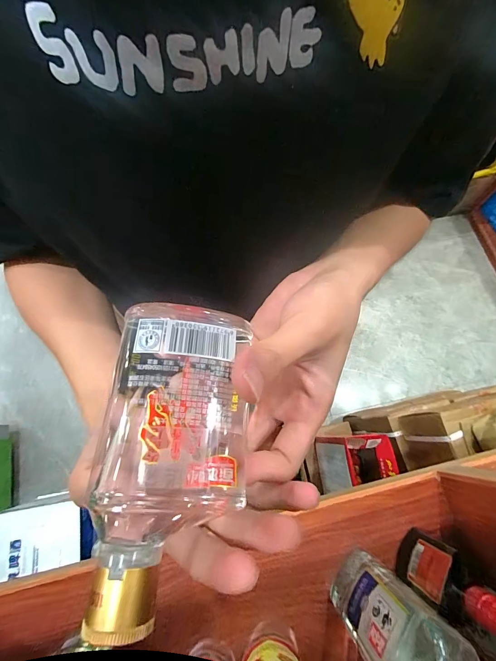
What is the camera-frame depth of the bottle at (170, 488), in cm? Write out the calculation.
Edge pixels: (164, 303), (141, 641)
True size across the line of sight ≈ 15.2 cm
Size in pixels = √((164 - 141)² + (641 - 303)²) = 339 px
Focal length ≈ 310 px
Distance from the camera = focal length · true size / size in pixels = 310 · 15.2 / 339 = 13.9 cm
